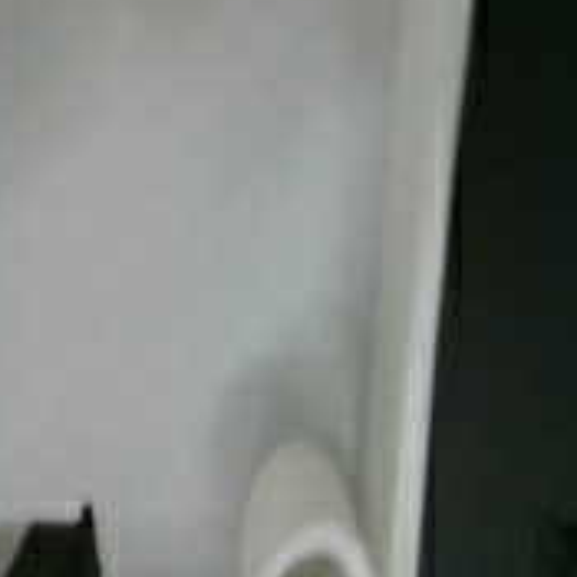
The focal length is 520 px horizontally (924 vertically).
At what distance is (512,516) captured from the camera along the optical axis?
0.550 ft

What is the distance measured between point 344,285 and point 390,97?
3.2 cm

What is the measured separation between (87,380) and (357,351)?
0.247 feet

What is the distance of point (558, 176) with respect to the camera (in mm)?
154

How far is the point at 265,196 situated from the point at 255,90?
0.052ft

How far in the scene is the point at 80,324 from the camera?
138 mm

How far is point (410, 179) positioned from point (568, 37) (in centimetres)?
5.1

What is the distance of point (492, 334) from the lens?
15.8cm

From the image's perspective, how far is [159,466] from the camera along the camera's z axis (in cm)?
14.7

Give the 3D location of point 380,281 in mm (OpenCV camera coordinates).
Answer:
(26, -1, 149)

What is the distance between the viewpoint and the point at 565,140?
0.15 meters

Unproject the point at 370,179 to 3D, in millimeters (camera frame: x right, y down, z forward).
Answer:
(23, -17, 145)

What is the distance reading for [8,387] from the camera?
13.7cm

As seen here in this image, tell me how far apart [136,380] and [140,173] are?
32 millimetres

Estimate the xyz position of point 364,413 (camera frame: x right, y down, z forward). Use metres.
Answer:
(0.022, 0.021, 0.154)

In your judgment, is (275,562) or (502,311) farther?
(502,311)

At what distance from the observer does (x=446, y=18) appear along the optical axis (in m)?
0.14

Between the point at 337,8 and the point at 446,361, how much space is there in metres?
0.07

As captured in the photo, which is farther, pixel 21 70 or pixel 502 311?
pixel 502 311

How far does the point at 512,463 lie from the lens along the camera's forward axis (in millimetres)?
165

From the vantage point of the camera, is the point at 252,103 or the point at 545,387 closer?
the point at 252,103
